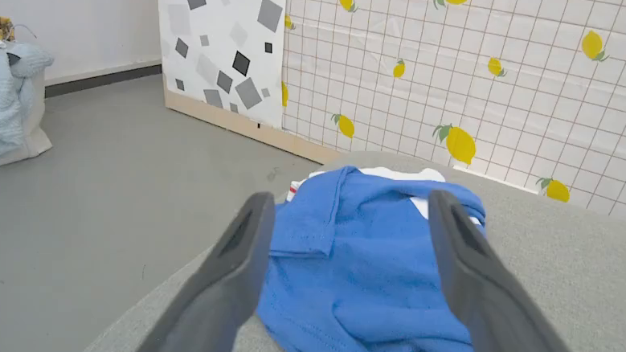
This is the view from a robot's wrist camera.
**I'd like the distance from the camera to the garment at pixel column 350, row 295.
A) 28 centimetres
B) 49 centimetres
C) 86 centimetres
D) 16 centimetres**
A) 28 centimetres

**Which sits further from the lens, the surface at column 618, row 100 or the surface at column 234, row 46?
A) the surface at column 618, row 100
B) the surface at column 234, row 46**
B) the surface at column 234, row 46

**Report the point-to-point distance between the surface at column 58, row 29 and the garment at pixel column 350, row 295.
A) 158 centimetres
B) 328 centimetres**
A) 158 centimetres

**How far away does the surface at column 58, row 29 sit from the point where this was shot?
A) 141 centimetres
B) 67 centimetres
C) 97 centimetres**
A) 141 centimetres

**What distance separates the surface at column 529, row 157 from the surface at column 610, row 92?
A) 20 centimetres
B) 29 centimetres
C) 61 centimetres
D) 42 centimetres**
A) 20 centimetres

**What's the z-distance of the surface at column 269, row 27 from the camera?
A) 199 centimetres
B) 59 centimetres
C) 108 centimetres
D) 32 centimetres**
C) 108 centimetres

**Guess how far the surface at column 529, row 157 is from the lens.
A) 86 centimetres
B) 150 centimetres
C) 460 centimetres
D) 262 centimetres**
A) 86 centimetres

